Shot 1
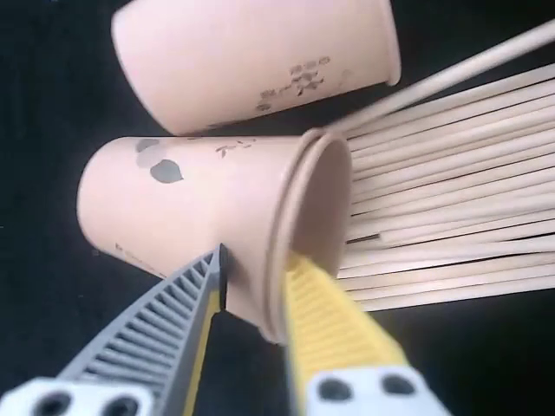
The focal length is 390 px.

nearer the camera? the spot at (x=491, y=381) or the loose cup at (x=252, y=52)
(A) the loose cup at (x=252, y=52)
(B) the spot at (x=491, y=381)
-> (A) the loose cup at (x=252, y=52)
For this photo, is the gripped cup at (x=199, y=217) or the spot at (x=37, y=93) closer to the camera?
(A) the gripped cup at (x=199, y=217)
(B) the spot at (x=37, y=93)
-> (A) the gripped cup at (x=199, y=217)
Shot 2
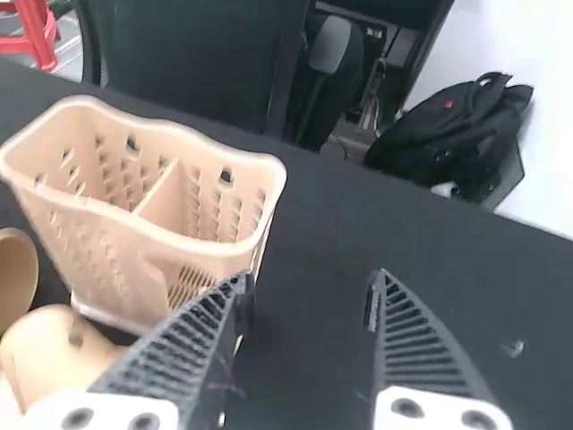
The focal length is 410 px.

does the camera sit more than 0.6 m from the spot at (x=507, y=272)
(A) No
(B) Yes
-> (A) No
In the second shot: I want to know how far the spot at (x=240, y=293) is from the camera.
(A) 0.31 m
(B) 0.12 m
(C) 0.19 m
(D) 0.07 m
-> (B) 0.12 m
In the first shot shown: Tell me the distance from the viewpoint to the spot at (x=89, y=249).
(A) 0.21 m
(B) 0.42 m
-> (A) 0.21 m
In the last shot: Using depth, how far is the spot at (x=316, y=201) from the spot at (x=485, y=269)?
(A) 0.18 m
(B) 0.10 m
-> (A) 0.18 m
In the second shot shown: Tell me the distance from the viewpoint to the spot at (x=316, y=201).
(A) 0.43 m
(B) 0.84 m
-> (A) 0.43 m
